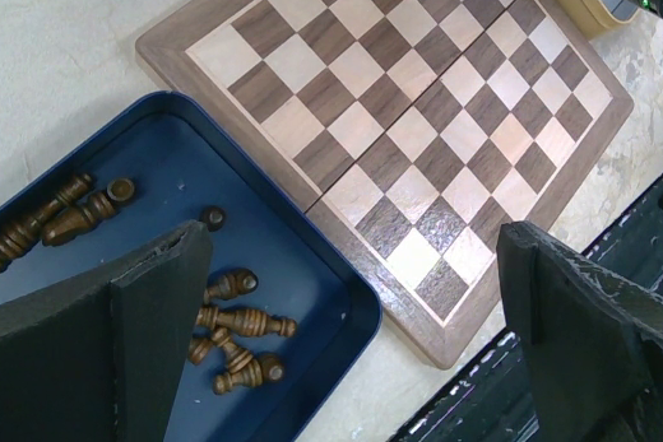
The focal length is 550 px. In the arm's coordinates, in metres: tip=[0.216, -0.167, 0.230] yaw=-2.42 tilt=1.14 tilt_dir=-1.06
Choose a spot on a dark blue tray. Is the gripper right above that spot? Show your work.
Dark blue tray: at (161, 145)
Where the gripper would land: (235, 264)
Error right in the picture: about -0.049 m
Error up in the picture: about 0.068 m
Picture right, in the arm's axes = (cos(yaw), sin(yaw)) = (cos(-2.42), sin(-2.42)) = (-0.751, -0.661)
Picture up, in the arm's axes = (-sin(yaw), cos(yaw)) = (0.661, -0.751)
Move = error right * picture right + error up * picture up = -0.049 * (-0.751, -0.661) + 0.068 * (0.661, -0.751) = (0.082, -0.019) m
Target = tip + move = (0.216, -0.167) + (0.082, -0.019) = (0.298, -0.186) m
Length of the move = sqrt(0.082^2 + (-0.019)^2) = 0.084 m
Lined up (within 0.02 m)? 0.084 >= 0.02, so no
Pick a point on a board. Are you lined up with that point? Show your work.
Board: at (423, 103)
Where the gripper would land: (235, 264)
Error right in the picture: about 0.120 m
Error up in the picture: about 0.113 m
Picture right, in the arm's axes = (cos(yaw), sin(yaw)) = (cos(-2.42), sin(-2.42)) = (-0.751, -0.661)
Picture up, in the arm's axes = (-sin(yaw), cos(yaw)) = (0.661, -0.751)
Move = error right * picture right + error up * picture up = 0.120 * (-0.751, -0.661) + 0.113 * (0.661, -0.751) = (-0.015, -0.164) m
Target = tip + move = (0.216, -0.167) + (-0.015, -0.164) = (0.201, -0.331) m
Length of the move = sqrt((-0.015)^2 + (-0.164)^2) = 0.165 m
Lined up (within 0.02 m)? 0.165 >= 0.02, so no
